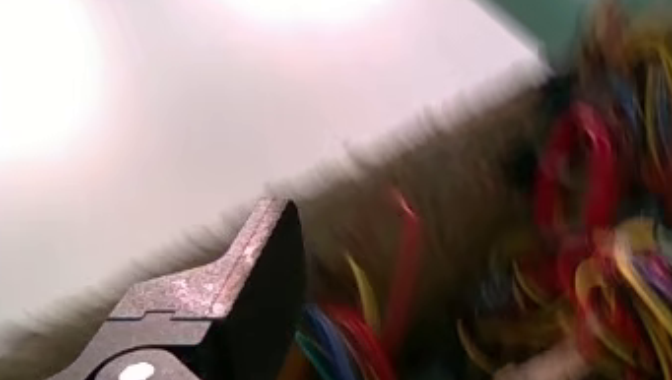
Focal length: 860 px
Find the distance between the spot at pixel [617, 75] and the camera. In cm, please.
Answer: It's roughly 32.7 cm from the lens.
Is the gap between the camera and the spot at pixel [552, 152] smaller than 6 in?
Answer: Nope
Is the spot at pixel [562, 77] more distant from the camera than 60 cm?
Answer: Nope
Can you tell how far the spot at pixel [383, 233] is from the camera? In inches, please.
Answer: About 13.7 in from the camera.
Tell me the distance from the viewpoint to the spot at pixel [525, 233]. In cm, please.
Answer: About 37.6 cm from the camera.
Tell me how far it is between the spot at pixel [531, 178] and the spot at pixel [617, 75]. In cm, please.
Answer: Looks like 6.3 cm.
